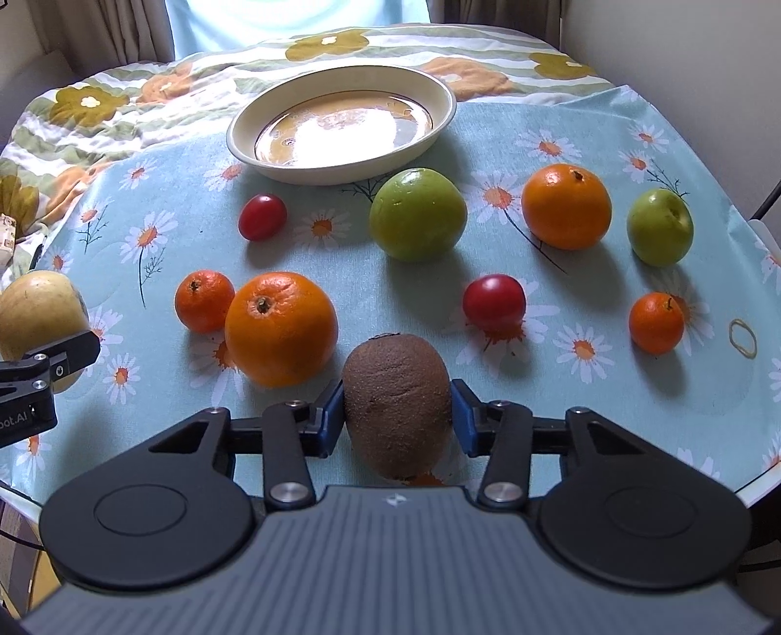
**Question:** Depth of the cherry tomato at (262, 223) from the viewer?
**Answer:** 225 millimeters

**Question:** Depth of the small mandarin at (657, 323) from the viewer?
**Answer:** 161 millimeters

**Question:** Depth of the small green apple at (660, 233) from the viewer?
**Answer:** 181 millimeters

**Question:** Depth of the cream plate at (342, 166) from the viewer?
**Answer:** 226 millimeters

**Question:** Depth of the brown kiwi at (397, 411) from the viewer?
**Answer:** 120 millimeters

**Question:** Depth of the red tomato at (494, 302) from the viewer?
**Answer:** 177 millimeters

